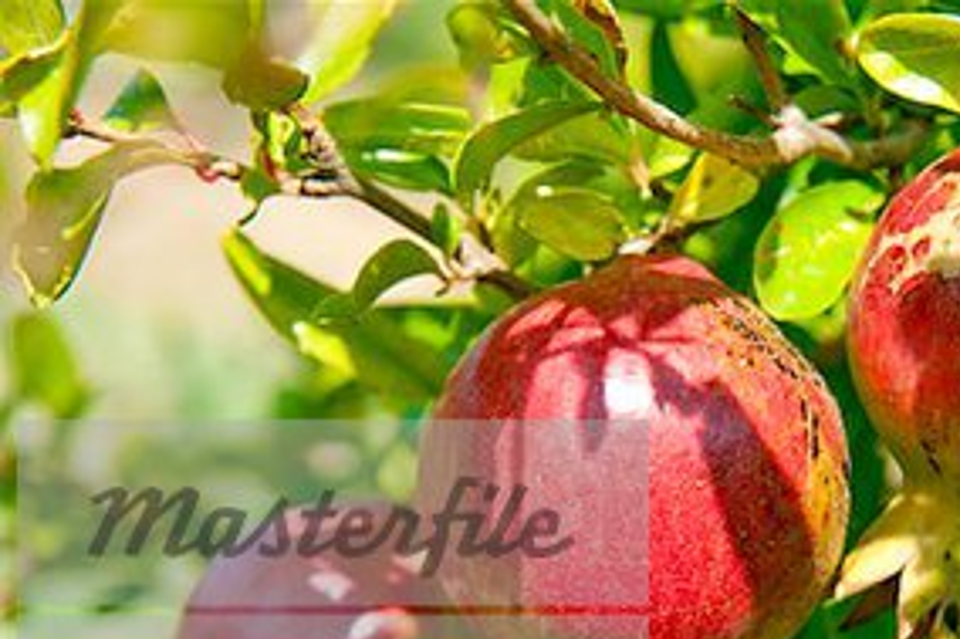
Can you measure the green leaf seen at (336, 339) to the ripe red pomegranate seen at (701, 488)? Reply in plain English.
About 15.9 centimeters.
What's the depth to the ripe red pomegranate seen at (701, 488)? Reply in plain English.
Maybe 63.6 centimeters.
